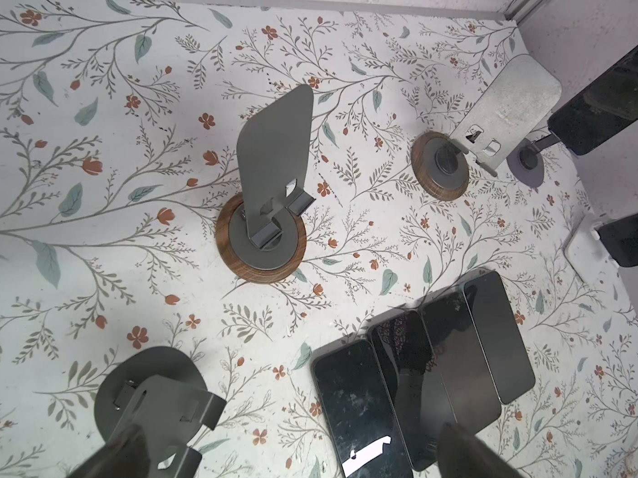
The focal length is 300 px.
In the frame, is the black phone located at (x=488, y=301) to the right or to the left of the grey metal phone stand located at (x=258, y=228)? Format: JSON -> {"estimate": "right"}
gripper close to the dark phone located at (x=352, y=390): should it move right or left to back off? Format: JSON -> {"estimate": "left"}
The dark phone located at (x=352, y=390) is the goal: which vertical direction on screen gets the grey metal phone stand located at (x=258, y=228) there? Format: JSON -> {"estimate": "down"}
